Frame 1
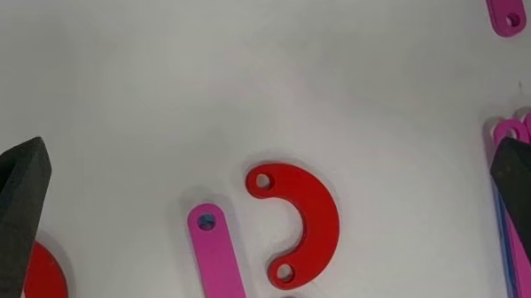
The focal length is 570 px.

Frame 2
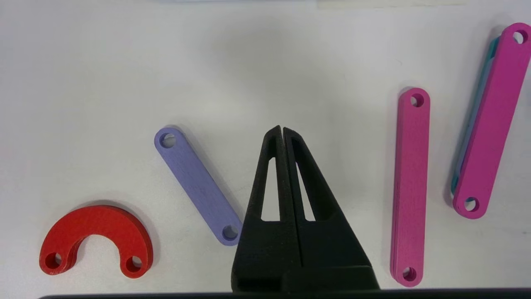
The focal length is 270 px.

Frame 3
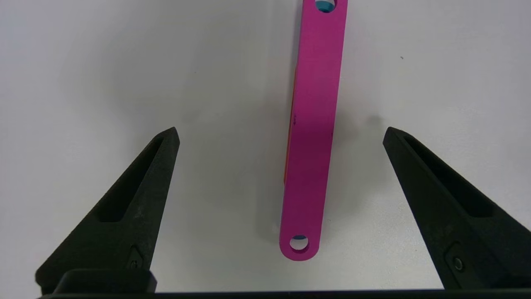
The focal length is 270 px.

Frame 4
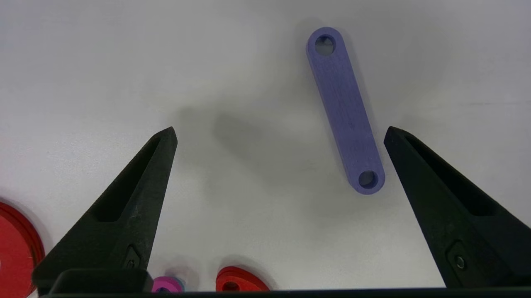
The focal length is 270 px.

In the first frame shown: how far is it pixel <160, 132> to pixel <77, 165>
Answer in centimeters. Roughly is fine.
approx 5 cm
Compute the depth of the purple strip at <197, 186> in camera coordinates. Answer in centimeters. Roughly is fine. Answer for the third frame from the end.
I'd say 17 cm.
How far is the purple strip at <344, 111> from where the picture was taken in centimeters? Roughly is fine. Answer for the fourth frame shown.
I'd estimate 13 cm.
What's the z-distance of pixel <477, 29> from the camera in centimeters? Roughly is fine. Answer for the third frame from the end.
19 cm from the camera.
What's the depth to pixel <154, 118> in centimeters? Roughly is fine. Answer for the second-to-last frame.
Its depth is about 14 cm.
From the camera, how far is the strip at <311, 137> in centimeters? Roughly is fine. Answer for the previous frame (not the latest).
Somewhere near 12 cm.
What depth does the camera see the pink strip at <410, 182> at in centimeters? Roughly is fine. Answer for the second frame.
Somewhere near 17 cm.
